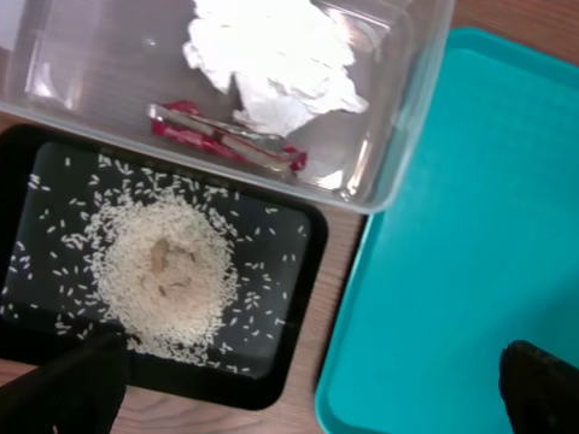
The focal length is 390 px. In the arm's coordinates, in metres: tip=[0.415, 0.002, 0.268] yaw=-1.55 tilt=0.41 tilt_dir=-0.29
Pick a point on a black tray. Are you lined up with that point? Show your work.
Black tray: at (3, 329)
Going straight down, the gripper lands at: (275, 235)
Error right in the picture ≈ -0.239 m
Error up in the picture ≈ -0.083 m
Picture right, in the arm's axes = (cos(yaw), sin(yaw)) = (cos(-1.55), sin(-1.55)) = (0.021, -1.000)
Picture up, in the arm's axes = (-sin(yaw), cos(yaw)) = (1.000, 0.021)
Move = error right × picture right + error up × picture up = -0.239 × (0.021, -1.000) + (-0.083) × (1.000, 0.021) = (-0.088, 0.237) m
Goal = tip + move = (0.415, 0.002) + (-0.088, 0.237) = (0.327, 0.239) m
Length of the move = √((-0.088)² + 0.237²) = 0.253 m
Lined up (within 0.02 m)? 0.253 ≥ 0.02, so no
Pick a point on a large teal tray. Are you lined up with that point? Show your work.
Large teal tray: at (551, 145)
Going straight down, the gripper lands at: (275, 235)
Error right in the picture ≈ 0.274 m
Error up in the picture ≈ 0.090 m
Picture right, in the arm's axes = (cos(yaw), sin(yaw)) = (cos(-1.55), sin(-1.55)) = (0.021, -1.000)
Picture up, in the arm's axes = (-sin(yaw), cos(yaw)) = (1.000, 0.021)
Move = error right × picture right + error up × picture up = 0.274 × (0.021, -1.000) + 0.090 × (1.000, 0.021) = (0.096, -0.272) m
Goal = tip + move = (0.415, 0.002) + (0.096, -0.272) = (0.511, -0.270) m
Length of the move = √(0.096² + (-0.272)²) = 0.288 m
Lined up (within 0.02 m)? 0.288 ≥ 0.02, so no
